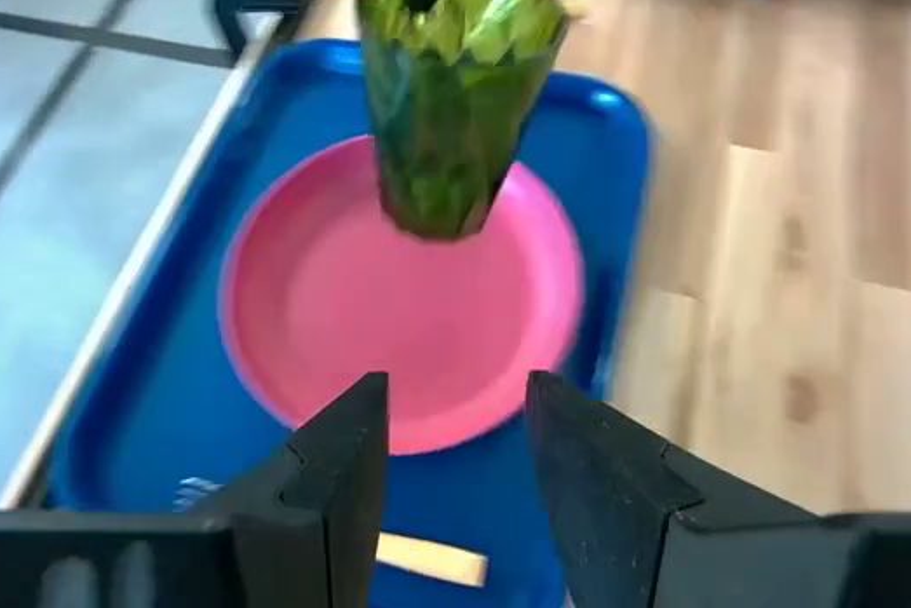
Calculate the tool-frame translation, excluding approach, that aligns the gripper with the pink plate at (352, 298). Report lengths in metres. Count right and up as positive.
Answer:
(-0.058, -0.089)
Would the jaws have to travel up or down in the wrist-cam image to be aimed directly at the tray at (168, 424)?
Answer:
down
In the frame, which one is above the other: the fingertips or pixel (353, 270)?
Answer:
Pixel (353, 270)
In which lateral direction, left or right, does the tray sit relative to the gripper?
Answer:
left
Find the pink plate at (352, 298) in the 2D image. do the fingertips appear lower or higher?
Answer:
Lower
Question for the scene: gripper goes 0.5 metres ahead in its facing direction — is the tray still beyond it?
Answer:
No
